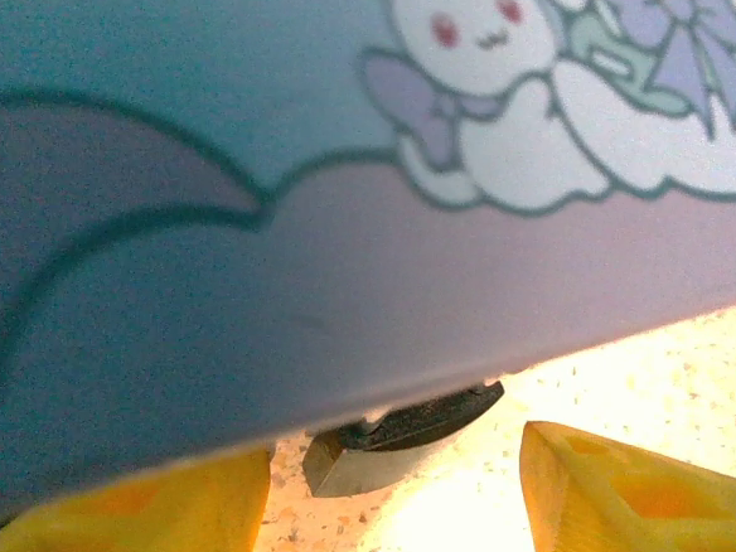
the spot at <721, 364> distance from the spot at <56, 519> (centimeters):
18.0
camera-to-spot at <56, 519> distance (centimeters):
6.1
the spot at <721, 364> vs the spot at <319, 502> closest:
spot at <319, 502>
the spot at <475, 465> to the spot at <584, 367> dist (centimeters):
4.3
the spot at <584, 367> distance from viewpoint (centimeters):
13.2
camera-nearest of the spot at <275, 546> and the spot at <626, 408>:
spot at <275, 546>
